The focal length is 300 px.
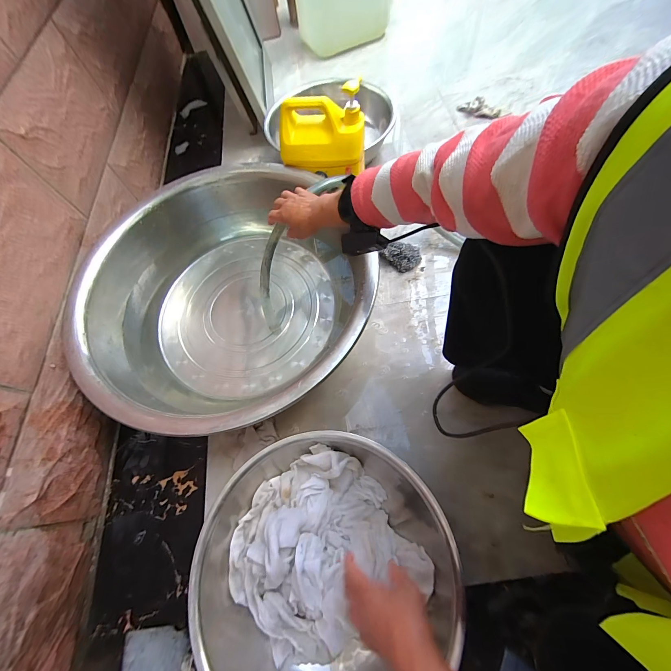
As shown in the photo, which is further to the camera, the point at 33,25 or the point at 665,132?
the point at 33,25

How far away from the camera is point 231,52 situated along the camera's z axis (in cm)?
83.3

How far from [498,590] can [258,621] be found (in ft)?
1.288

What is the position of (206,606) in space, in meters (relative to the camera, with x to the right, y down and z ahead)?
(-0.229, 0.480, 0.525)

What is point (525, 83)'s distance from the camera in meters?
1.076

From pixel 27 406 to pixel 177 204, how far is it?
502 mm

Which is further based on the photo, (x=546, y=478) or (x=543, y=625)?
(x=543, y=625)

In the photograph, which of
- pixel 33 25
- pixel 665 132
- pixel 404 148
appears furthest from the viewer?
pixel 404 148

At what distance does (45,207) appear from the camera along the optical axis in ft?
1.889

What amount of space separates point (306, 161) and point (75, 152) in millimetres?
528

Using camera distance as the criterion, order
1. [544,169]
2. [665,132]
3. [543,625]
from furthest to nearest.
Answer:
[543,625], [544,169], [665,132]

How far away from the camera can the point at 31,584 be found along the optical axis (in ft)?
1.499

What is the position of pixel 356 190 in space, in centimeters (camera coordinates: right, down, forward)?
(2.9, -19.4, 39.7)

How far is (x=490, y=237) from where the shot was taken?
0.919 ft

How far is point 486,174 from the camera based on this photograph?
0.794 feet

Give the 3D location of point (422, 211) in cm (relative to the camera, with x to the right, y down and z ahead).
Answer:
(10.3, -14.6, 34.8)

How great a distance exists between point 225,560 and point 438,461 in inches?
16.47

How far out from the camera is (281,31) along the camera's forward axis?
1436 mm

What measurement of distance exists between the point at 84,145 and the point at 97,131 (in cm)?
8.4

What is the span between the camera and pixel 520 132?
22.1 cm

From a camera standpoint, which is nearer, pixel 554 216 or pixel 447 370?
pixel 554 216

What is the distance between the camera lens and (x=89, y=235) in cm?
68.2

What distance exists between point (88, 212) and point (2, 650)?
783 mm
